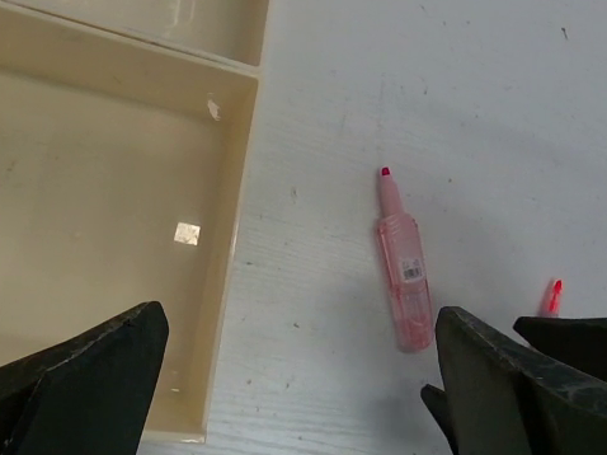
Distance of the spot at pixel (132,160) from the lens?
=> 28.2 cm
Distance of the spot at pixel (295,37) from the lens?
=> 32.3 cm
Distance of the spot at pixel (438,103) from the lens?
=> 34.9 cm
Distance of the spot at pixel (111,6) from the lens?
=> 29.0 cm
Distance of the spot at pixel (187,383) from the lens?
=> 27.5 cm
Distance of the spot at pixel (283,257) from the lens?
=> 30.4 cm
